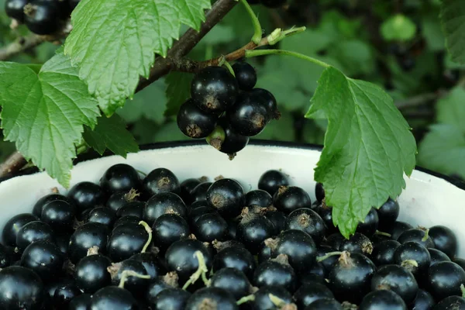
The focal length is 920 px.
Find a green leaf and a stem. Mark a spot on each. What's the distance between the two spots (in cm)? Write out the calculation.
Green leaf: at (360, 146), depth ~ 25.3 cm
Stem: at (285, 53), depth ~ 26.0 cm
Offset across the image ~ 3.4 cm
Depth offset = 26.0 - 25.3 = 0.7 cm
Straight-line distance = sqrt(offset across the image**2 + depth offset**2) = sqrt(3.4**2 + 0.7**2) = 3.5 cm
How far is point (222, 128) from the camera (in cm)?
26.2
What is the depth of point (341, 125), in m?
0.252
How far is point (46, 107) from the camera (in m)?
0.251
